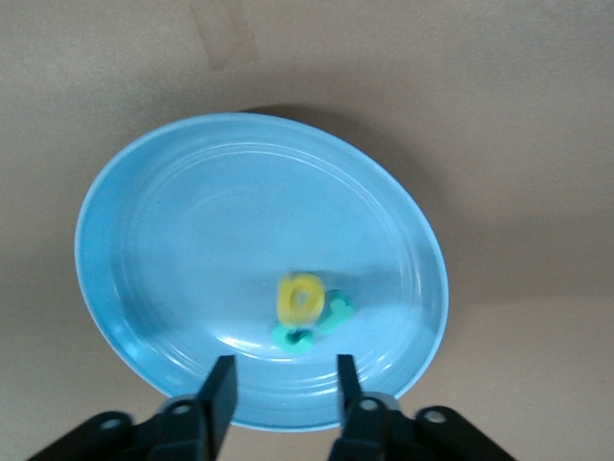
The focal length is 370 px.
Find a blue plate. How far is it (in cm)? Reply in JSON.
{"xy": [174, 241], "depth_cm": 20.7}
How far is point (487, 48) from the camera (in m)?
0.15
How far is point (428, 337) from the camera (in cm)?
19.7
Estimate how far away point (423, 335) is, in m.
0.20
